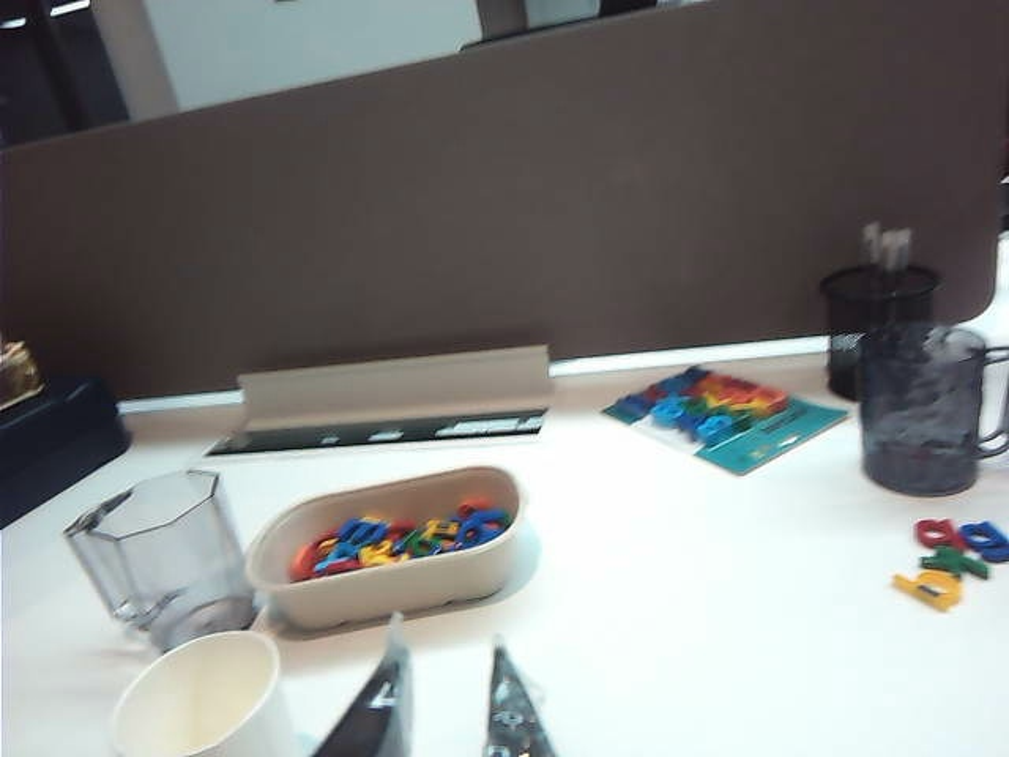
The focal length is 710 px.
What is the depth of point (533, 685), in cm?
39.2
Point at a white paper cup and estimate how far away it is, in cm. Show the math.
Position in the image: (208, 701)
Endpoints: (123, 693), (281, 693)
Apparent size = 281 − 123 = 158 px
Real size ≈ 7.4 cm
Depth = focal length × real size ÷ apparent size = 710 × 7.4 ÷ 158 = 33.3 cm
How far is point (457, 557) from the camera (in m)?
0.433
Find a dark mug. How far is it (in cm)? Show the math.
Position in the image: (923, 369)
Endpoints: (934, 324), (934, 494)
Apparent size = 494 − 324 = 170 px
Real size ≈ 11.5 cm
Depth = focal length × real size ÷ apparent size = 710 × 11.5 ÷ 170 = 48.0 cm
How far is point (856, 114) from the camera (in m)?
0.617
